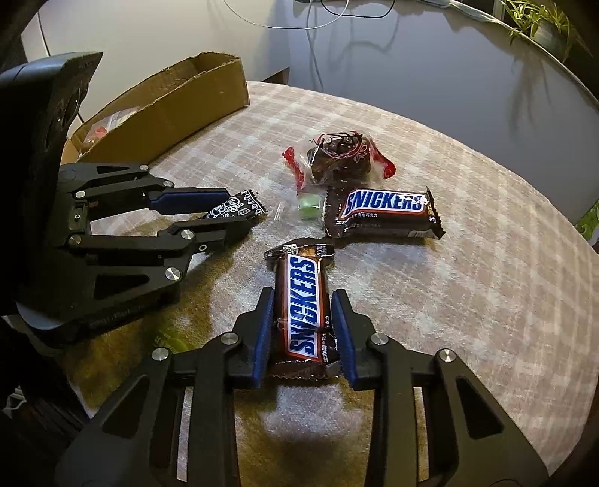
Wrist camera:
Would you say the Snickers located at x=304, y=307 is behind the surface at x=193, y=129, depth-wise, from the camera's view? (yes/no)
No
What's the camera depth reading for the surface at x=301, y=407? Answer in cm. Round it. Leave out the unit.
10
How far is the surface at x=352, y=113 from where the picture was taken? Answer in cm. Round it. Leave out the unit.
22
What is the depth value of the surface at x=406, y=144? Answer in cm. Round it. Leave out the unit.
19
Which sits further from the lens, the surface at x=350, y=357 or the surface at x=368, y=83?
surface at x=368, y=83
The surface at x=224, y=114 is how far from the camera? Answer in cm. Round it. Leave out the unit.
23
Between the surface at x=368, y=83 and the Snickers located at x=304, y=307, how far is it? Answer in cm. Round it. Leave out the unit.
69
